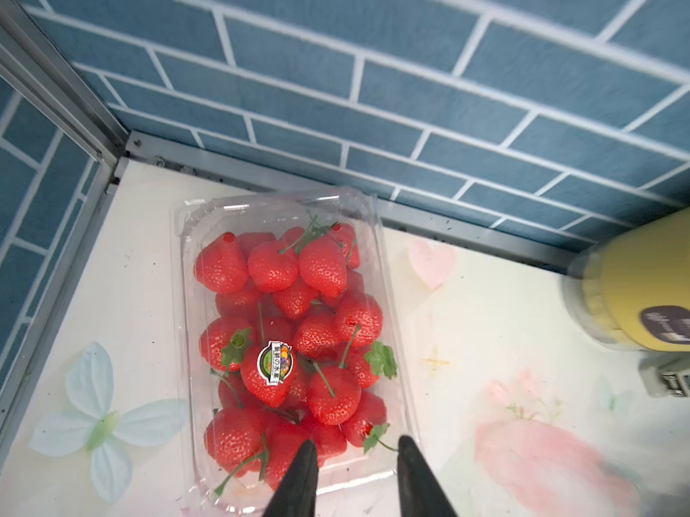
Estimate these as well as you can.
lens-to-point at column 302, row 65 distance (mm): 212
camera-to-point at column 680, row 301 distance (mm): 203
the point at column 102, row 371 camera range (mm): 246
